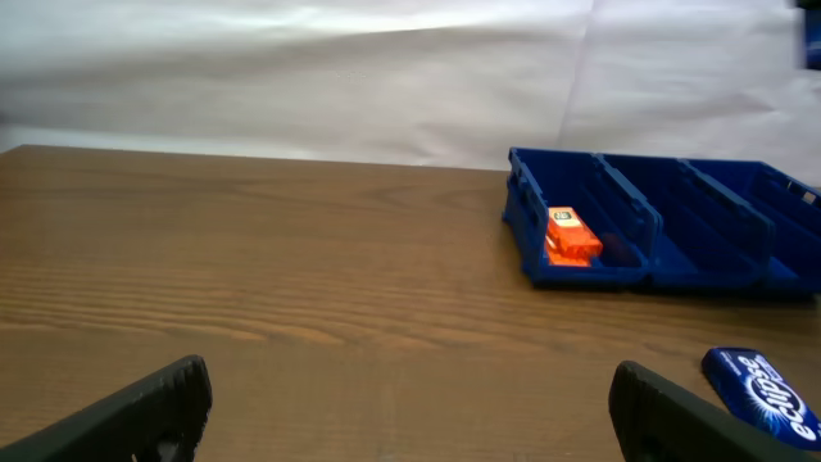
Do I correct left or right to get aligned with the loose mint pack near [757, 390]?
Pretty sure it's right.
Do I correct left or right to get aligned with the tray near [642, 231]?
Pretty sure it's right.
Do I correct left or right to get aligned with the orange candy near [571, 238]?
Pretty sure it's right.
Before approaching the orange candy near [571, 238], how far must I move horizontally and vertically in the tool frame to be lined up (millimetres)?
It's 140 mm right and 104 mm down.
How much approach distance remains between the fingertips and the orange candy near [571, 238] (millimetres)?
The orange candy near [571, 238] is 283 mm ahead.
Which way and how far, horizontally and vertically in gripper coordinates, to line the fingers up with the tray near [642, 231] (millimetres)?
It's 195 mm right and 89 mm down in the gripper's frame.
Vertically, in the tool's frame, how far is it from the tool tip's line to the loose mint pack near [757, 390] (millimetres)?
Roughly 141 mm down.
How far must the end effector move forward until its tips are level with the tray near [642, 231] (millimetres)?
That'd be 270 mm.
